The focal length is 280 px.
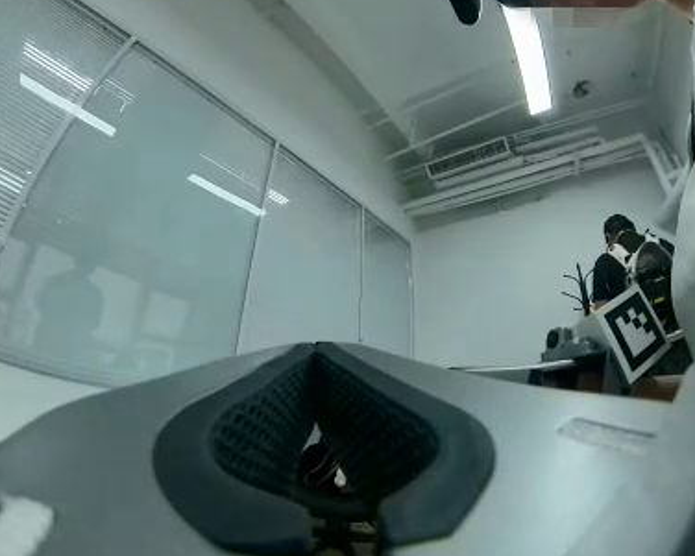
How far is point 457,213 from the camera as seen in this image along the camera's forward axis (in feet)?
11.071

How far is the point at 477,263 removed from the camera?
3.107 meters

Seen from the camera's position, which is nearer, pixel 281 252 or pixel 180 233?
pixel 180 233

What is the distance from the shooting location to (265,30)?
1.612 meters

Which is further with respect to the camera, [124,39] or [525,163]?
[525,163]

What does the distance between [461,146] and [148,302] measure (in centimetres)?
344.9

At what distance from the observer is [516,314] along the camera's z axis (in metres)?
2.783

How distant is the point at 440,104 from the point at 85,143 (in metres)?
2.984

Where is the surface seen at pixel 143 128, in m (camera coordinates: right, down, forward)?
(-0.943, -0.645, 0.952)

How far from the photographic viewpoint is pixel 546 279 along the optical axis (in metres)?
2.701

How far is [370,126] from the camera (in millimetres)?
2820

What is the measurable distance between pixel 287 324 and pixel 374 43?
2.337 meters

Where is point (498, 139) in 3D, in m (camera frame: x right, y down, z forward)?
(1.555, -1.305, 2.410)

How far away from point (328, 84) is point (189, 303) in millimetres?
2393

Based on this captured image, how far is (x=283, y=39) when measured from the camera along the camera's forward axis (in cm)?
179.3

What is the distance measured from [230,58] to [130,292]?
1564 mm

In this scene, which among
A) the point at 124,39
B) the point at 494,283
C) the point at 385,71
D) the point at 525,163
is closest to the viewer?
the point at 124,39

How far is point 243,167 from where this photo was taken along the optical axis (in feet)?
4.732

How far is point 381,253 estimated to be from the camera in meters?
2.743

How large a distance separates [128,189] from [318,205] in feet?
4.295

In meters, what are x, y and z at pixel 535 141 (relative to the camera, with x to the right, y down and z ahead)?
(2.087, -1.356, 2.508)

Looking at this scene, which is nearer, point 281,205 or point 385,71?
point 281,205

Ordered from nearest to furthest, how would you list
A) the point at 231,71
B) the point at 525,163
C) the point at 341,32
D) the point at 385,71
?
the point at 231,71 < the point at 341,32 < the point at 385,71 < the point at 525,163
